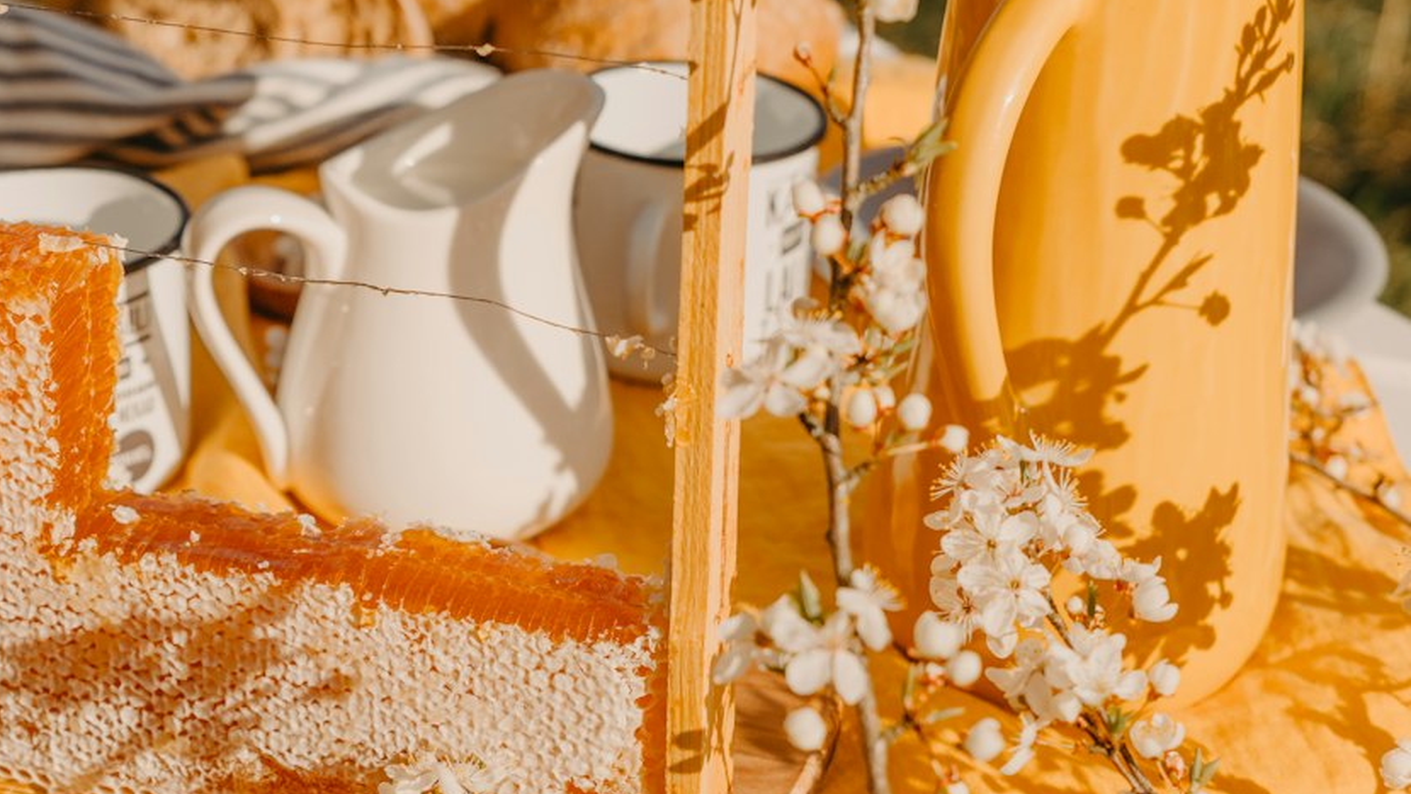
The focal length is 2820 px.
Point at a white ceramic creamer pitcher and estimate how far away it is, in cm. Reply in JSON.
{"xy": [432, 322], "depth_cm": 76.6}
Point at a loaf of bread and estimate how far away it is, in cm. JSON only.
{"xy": [254, 5], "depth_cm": 110.1}
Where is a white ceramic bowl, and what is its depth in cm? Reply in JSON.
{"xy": [1318, 247], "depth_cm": 99.2}
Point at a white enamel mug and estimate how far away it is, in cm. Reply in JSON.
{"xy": [138, 298], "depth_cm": 80.4}
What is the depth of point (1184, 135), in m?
0.726
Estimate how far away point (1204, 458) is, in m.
0.756
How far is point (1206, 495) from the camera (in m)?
0.761
